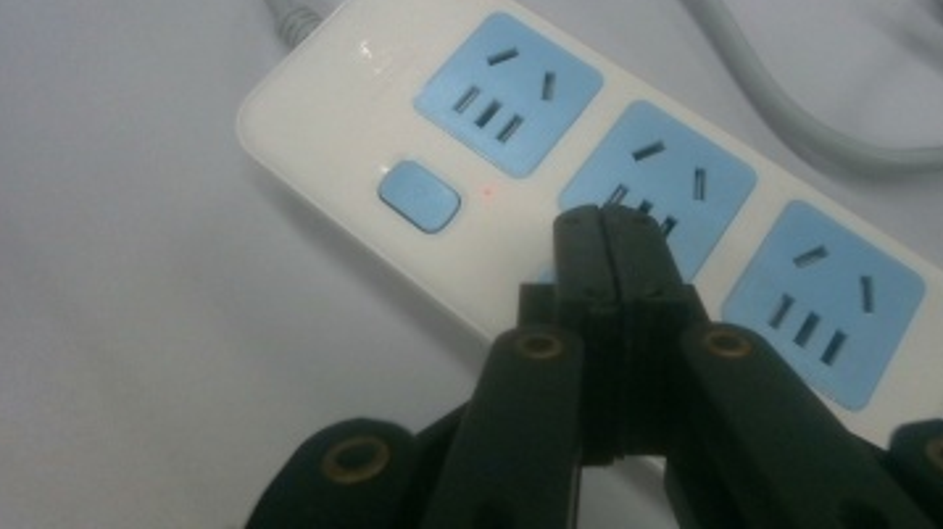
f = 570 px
- how long is the blue switch actually, not in the image
I need it in centimeters.
- 1.8cm
- The blue switch seen at (417, 193) from the power strip seen at (443, 119), distance, in centimeters?
- 1.9cm
- Could you tell me the width of the blue switch, in centimeters?
- 1.1cm
